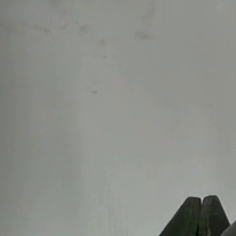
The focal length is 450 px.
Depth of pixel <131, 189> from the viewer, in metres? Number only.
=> 0.386
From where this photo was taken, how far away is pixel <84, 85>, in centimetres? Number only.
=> 40.0
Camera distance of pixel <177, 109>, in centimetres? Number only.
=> 39.4
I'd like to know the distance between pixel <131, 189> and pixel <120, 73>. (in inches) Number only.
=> 3.9
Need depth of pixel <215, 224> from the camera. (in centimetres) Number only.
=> 11.1
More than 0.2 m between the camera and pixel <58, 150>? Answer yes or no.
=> Yes.
